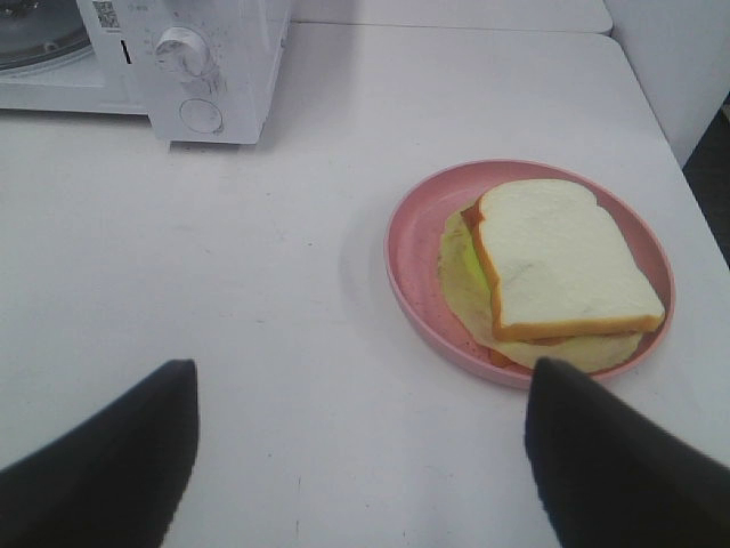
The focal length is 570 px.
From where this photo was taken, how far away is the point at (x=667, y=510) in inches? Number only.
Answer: 2.9
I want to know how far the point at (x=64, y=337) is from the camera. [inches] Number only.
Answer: 15.9
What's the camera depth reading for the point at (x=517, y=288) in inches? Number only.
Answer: 14.8
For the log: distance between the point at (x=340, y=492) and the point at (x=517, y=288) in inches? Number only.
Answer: 6.6
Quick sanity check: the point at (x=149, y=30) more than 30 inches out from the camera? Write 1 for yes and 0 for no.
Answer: 0
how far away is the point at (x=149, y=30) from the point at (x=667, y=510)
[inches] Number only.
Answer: 17.9
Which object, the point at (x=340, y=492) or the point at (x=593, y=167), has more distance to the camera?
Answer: point at (x=593, y=167)
